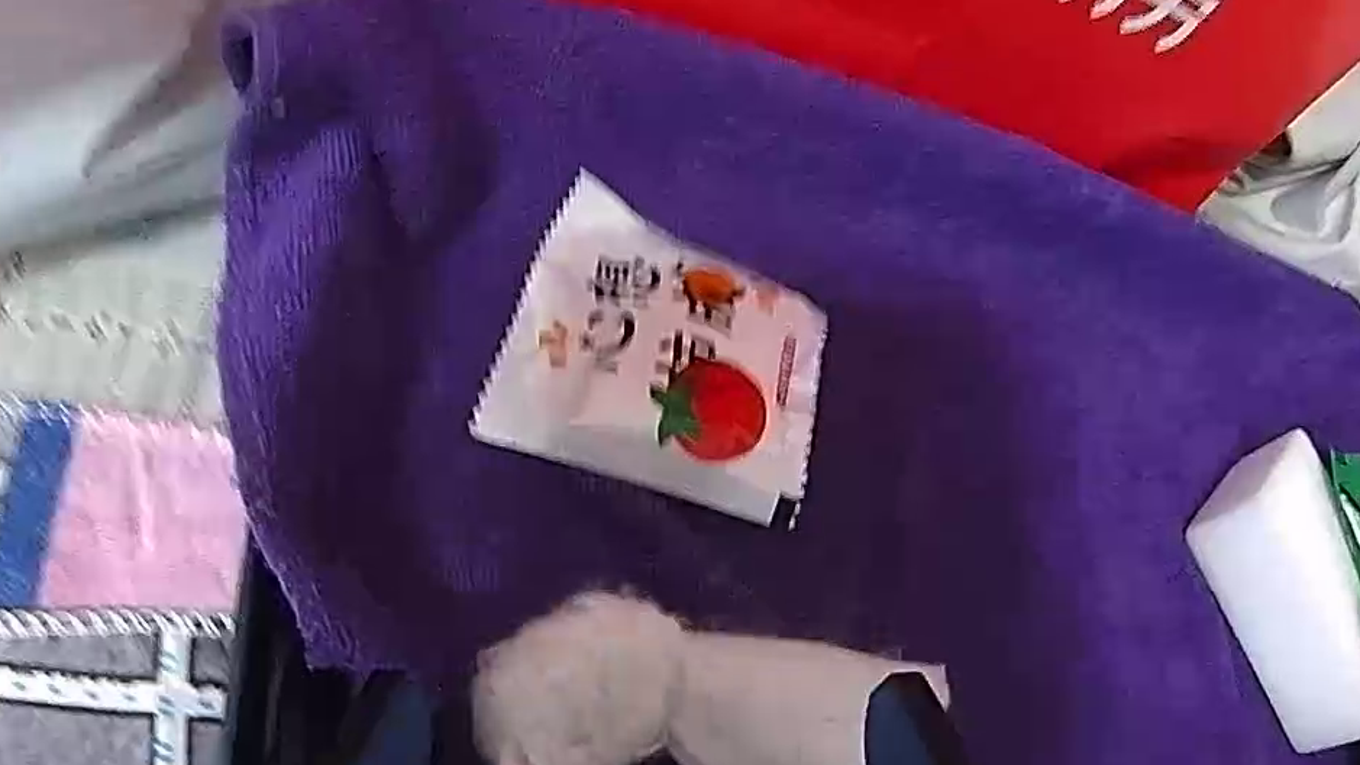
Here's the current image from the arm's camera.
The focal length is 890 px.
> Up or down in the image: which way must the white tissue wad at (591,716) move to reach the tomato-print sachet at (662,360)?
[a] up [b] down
a
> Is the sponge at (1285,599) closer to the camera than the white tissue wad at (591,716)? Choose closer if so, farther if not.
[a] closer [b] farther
b
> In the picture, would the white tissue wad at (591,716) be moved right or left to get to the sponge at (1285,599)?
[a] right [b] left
a
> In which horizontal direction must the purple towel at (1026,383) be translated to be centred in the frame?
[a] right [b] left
b
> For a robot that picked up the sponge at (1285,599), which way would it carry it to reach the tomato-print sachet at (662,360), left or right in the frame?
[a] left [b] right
a
